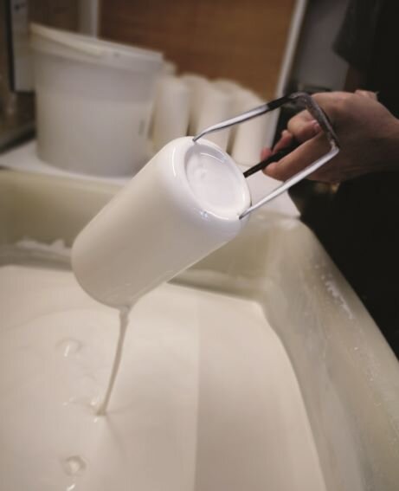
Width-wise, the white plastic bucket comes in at 27.4cm.
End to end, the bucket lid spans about 22.3cm.
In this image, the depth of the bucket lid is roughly 104.4cm.
